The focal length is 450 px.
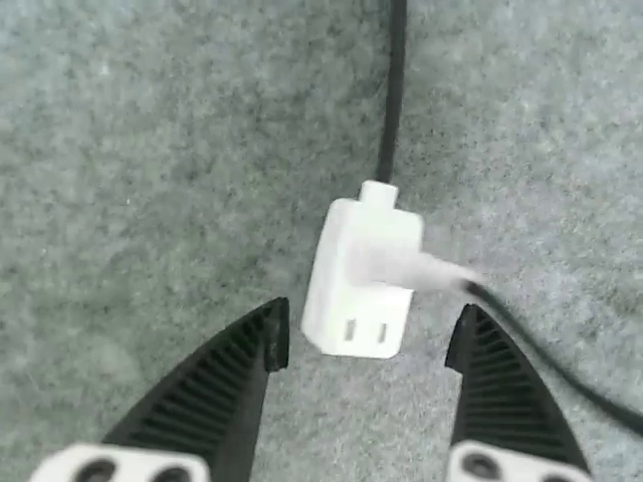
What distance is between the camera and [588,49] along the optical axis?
165 mm

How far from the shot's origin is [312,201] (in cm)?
16.2

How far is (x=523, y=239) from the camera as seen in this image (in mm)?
174

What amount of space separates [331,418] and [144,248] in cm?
9.5

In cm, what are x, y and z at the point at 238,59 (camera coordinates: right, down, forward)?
(-3.1, -6.1, 15.3)

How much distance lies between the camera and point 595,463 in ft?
0.634

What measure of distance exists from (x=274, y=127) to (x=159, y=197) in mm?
47

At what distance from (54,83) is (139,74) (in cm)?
2.7

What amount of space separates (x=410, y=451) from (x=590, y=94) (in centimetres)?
15.3

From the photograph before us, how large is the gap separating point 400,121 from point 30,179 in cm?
12.7

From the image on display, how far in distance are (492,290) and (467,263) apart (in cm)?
1.5

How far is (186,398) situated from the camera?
0.292ft

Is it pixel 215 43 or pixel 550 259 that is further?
pixel 550 259

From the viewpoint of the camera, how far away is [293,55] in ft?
0.507

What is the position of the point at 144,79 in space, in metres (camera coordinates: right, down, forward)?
(-0.062, -0.054, 0.151)

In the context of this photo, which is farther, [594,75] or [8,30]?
[594,75]

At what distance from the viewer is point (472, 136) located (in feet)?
0.542

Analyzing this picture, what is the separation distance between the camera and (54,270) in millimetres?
156

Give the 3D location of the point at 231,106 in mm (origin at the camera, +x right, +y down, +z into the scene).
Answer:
(-34, -46, 155)

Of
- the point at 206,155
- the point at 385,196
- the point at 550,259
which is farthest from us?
the point at 550,259

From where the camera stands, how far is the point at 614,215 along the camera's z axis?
6.94 inches

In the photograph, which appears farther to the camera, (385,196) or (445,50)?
(445,50)

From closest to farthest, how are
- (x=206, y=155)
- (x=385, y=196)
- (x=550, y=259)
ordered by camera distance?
(x=385, y=196) < (x=206, y=155) < (x=550, y=259)
